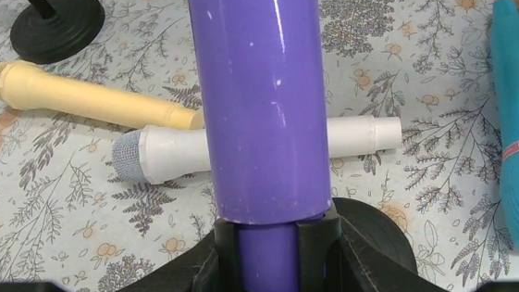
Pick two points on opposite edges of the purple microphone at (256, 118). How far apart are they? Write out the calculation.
Physical span ≈ 3.3 cm
Endpoints: (206, 122), (325, 113)
Span in pixels = √((325 − 206)² + (122 − 113)²) = 119 px
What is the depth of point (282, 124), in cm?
10.5
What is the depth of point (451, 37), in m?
0.37
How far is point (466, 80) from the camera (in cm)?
34.8
